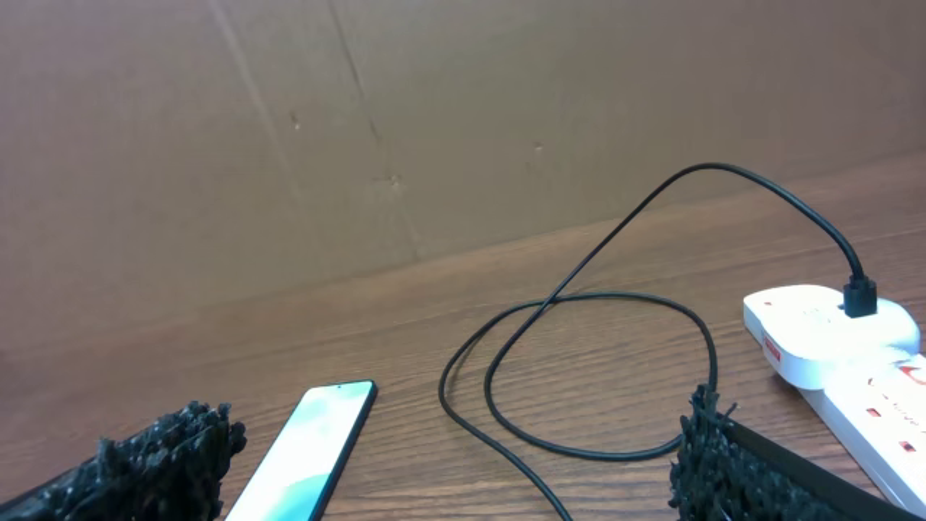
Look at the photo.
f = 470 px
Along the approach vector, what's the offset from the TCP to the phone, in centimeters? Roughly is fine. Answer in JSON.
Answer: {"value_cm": 17}
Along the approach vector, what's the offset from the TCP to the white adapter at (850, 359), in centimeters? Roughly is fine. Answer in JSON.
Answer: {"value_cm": 14}
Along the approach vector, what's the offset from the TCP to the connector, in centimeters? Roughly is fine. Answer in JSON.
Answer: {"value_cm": 16}
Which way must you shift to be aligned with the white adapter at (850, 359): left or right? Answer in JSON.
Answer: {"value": "right"}
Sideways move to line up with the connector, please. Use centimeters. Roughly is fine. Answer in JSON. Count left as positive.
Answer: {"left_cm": -22}
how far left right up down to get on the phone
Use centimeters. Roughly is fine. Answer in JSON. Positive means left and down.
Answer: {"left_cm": 13, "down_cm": 23}
